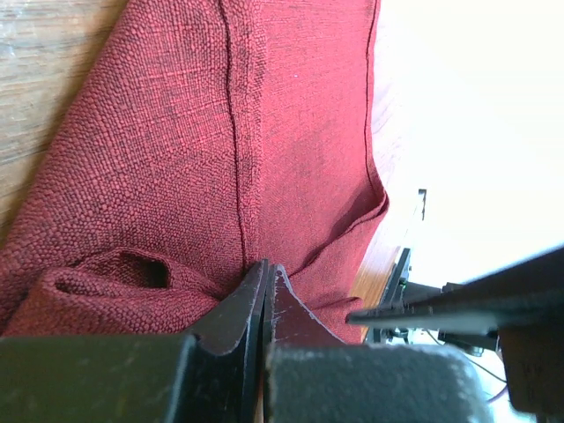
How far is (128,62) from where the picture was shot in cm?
8.5

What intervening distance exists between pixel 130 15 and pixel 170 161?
0.125ft

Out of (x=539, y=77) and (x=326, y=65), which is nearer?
(x=326, y=65)

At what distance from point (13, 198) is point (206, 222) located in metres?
0.057

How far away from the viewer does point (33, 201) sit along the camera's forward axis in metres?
0.072

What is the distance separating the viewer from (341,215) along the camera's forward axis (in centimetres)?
25.3

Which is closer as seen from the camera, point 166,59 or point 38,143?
point 38,143

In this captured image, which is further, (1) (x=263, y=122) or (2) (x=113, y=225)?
(1) (x=263, y=122)

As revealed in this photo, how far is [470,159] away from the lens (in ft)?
2.174

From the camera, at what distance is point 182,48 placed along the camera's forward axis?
0.099 metres

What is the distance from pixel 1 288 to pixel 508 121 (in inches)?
28.37

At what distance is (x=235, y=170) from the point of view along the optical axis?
0.129m

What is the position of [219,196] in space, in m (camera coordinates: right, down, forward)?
(-0.024, -0.007, 0.124)

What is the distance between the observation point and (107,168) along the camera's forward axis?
8.4 cm

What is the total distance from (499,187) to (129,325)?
2.413ft

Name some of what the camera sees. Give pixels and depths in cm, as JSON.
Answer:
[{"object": "napkin", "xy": [221, 132], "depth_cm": 12.0}]

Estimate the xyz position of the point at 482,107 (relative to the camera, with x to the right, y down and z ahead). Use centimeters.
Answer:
(35.0, -19.1, 61.1)

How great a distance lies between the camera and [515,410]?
0.527 ft
